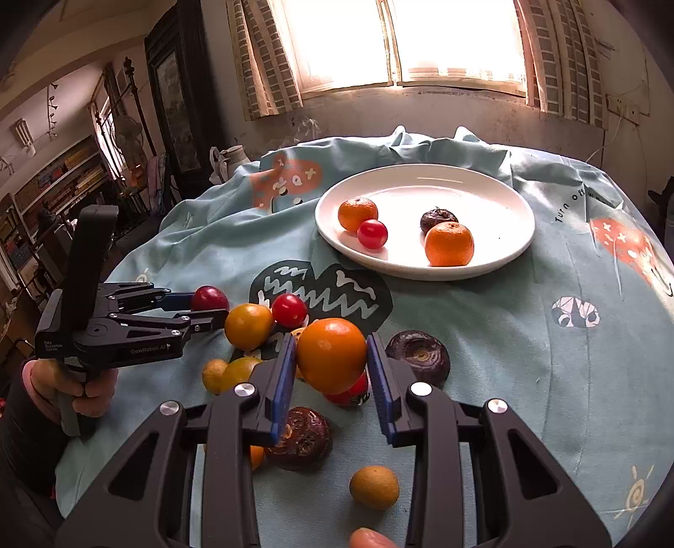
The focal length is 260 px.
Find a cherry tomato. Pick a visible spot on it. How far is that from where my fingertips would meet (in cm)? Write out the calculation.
Where the fingertips would meet: pixel (336, 346), depth: about 12.9 cm
Cherry tomato: pixel (372, 234), depth: about 24.7 cm
Forward = object depth - fingertip depth = 24.7 - 12.9 = 11.8 cm
Right of the fingertips: about 3.6 cm
Down from the fingertips: about -7.6 cm
Distance = sqrt(forward^2 + right^2 + down^2) = sqrt(11.8^2 + 3.6^2 + (-7.6)^2) = 14.5 cm
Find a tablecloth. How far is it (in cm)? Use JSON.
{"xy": [526, 337], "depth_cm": 14.6}
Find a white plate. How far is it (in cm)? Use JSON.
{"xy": [497, 198], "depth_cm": 28.3}
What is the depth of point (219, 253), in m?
0.320
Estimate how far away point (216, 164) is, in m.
1.134
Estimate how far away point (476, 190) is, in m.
0.311
